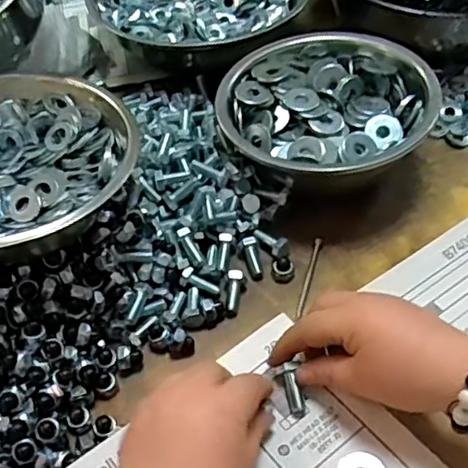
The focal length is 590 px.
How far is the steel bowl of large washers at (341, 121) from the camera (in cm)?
50.2
